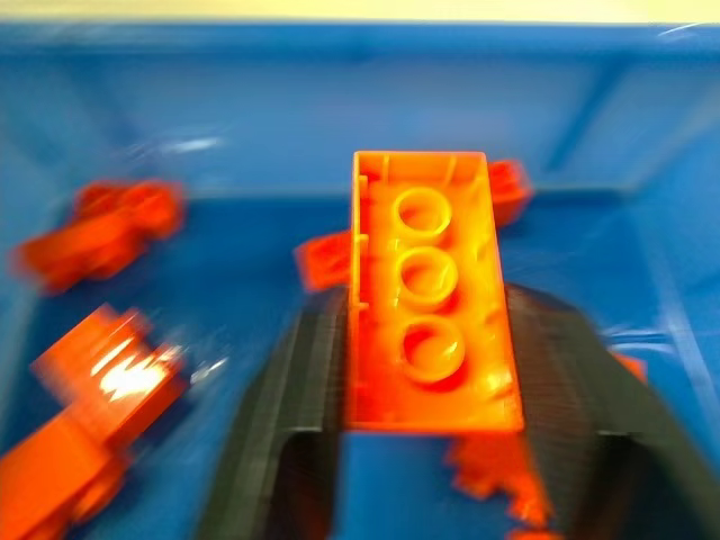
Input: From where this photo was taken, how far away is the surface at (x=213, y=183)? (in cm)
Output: ~17.0 centimetres
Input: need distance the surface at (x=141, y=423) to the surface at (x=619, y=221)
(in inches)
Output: ~7.6 inches
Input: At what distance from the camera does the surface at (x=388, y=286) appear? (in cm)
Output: ~10.0 centimetres
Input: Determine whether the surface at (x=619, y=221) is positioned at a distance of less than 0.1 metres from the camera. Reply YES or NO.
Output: NO
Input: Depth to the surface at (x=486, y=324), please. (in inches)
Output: ~3.7 inches
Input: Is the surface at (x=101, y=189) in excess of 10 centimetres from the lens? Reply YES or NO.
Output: YES
